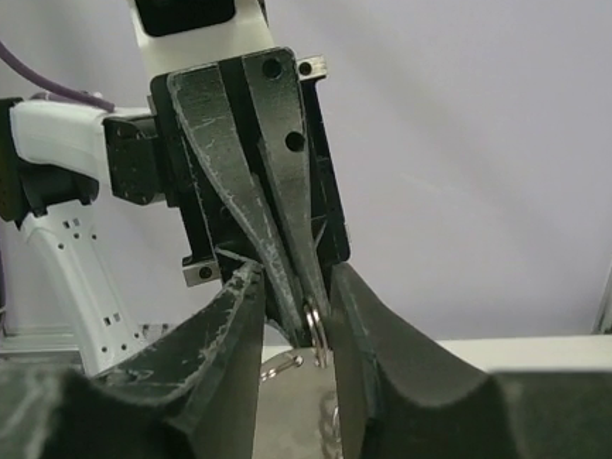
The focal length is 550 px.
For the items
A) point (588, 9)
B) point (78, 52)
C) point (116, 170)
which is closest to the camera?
point (116, 170)

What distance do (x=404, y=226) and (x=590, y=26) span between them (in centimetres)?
38.7

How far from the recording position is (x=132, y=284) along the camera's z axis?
0.838 meters

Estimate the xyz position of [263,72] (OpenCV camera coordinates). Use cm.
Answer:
(-1.7, -6.3, 21.9)

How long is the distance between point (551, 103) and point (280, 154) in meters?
0.718

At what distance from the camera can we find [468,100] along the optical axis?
0.786m

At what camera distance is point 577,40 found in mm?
768

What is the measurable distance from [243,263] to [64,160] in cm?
30.2

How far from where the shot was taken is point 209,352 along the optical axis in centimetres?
8.6

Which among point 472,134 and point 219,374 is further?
point 472,134

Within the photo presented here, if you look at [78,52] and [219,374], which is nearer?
[219,374]

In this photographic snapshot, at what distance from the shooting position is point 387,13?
71.9 cm

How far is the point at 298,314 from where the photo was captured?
0.586 feet

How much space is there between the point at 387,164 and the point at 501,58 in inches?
8.51

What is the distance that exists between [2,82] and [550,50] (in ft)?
2.427

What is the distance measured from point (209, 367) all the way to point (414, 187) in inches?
30.67

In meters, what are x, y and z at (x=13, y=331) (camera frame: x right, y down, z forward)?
(-0.440, 0.153, 0.825)

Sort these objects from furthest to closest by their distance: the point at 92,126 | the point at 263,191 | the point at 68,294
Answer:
the point at 68,294
the point at 92,126
the point at 263,191

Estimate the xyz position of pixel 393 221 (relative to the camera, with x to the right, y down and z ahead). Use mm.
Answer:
(135, -14, 852)

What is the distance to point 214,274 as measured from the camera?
25.1 cm

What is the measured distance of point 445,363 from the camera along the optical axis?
82 mm

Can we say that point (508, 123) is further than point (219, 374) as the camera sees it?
Yes

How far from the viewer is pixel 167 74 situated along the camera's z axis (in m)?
0.220
